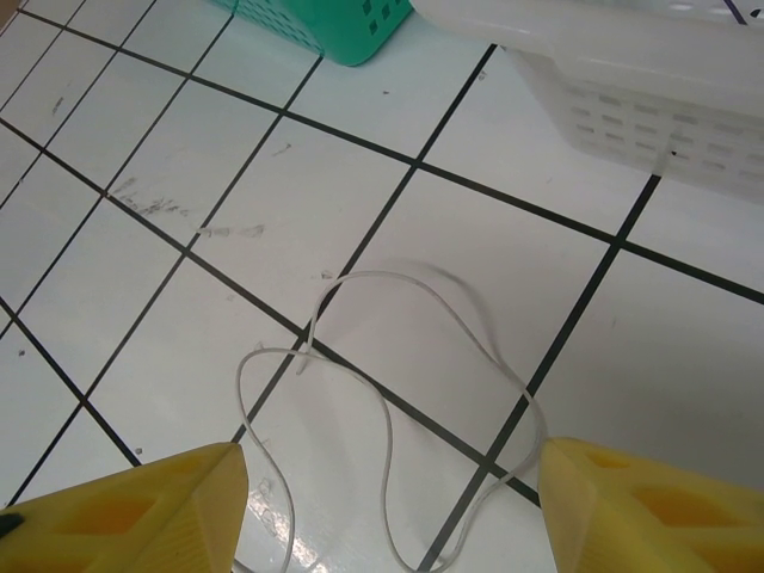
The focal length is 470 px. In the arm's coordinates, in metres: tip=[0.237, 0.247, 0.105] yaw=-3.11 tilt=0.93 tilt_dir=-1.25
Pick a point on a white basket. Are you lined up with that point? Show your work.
White basket: at (651, 84)
Spot straight below the gripper: (481, 479)
Offset right in the picture ≈ 0.060 m
Offset up in the picture ≈ 0.072 m
Picture right, in the arm's axes = (cos(yaw), sin(yaw)) = (cos(-3.11), sin(-3.11)) = (-1.000, -0.032)
Picture up, in the arm's axes = (-sin(yaw), cos(yaw)) = (0.032, -1.000)
Move = offset right · picture right + offset up · picture up = 0.060 · (-1.000, -0.032) + 0.072 · (0.032, -1.000) = (-0.058, -0.074) m
Target = tip + move = (0.237, 0.247) + (-0.058, -0.074) = (0.179, 0.173) m
Length of the move = √((-0.058)² + (-0.074)²) = 0.094 m
Lined up (within 0.02 m)? 0.094 ≥ 0.02, so no
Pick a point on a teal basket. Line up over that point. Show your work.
Teal basket: at (343, 30)
Spot straight below the gripper: (481, 479)
Offset right in the picture ≈ -0.041 m
Offset up in the picture ≈ 0.208 m
Picture right, in the arm's axes = (cos(yaw), sin(yaw)) = (cos(-3.11), sin(-3.11)) = (-1.000, -0.032)
Picture up, in the arm's axes = (-sin(yaw), cos(yaw)) = (0.032, -1.000)
Move = offset right · picture right + offset up · picture up = -0.041 · (-1.000, -0.032) + 0.208 · (0.032, -1.000) = (0.048, -0.207) m
Target = tip + move = (0.237, 0.247) + (0.048, -0.207) = (0.285, 0.040) m
Length of the move = √(0.048² + (-0.207)²) = 0.212 m
Lined up to begin with (within 0.02 m)? 0.212 ≥ 0.02, so no
